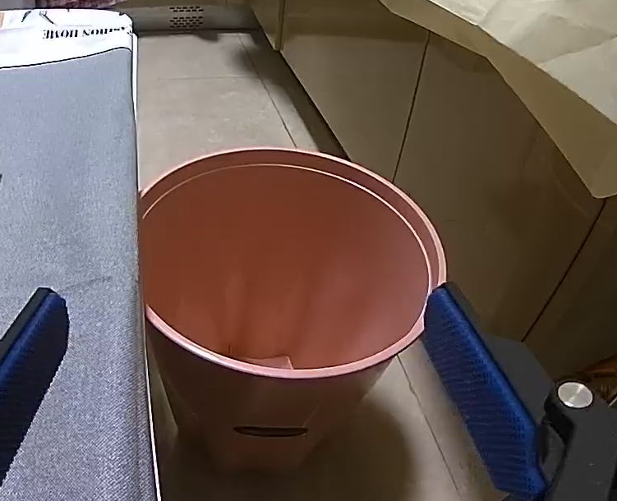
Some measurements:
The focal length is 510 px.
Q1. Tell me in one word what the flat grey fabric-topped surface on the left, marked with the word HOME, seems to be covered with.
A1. Cloth

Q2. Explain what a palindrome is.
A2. A palindrome is a word or phrase that reads the same forwards and backwards, such as "level".

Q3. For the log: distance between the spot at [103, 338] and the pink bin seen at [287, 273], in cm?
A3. Around 32.2 centimeters.

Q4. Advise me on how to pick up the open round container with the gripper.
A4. Grip its rim gently with one finger inside and one outside, and lift it upright.

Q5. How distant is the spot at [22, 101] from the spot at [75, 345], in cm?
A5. Around 30.2 centimeters.

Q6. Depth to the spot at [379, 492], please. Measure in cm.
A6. Around 51.6 centimeters.

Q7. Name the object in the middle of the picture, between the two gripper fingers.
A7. a pink trash bin

